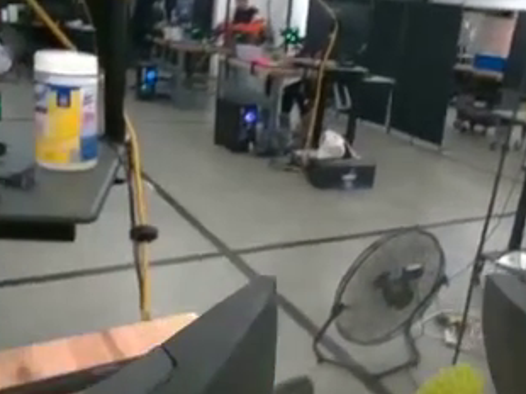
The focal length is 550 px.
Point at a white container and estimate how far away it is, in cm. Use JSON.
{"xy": [63, 70], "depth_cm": 96.9}
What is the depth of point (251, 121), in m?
5.100
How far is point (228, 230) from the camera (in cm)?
343.0
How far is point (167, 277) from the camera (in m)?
2.775
